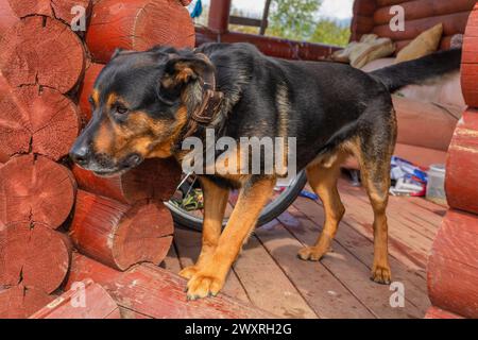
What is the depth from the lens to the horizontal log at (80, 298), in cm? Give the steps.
Edge pixels: (29, 316), (120, 315)
Real span parallel to the image plane ≈ 34.4 cm
Span in pixels = sqrt((120 - 29)^2 + (316 - 315)^2) = 91 px
Focal length ≈ 470 px
Depth = focal length * real span / span in pixels = 470 * 34.4 / 91 = 177.7 cm
